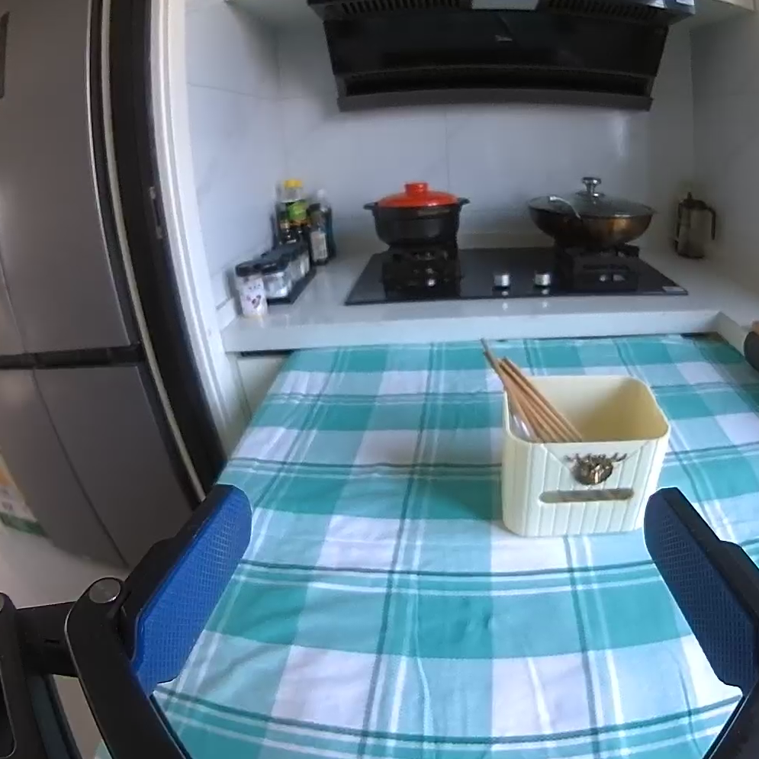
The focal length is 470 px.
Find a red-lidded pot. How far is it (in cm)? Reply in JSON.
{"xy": [420, 214], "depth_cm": 104.0}
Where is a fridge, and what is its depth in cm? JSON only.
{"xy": [52, 255], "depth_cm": 74.7}
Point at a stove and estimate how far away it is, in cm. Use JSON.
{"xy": [412, 272], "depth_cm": 109.7}
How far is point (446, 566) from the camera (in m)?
0.44
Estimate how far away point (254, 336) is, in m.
0.90
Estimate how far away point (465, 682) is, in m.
0.32
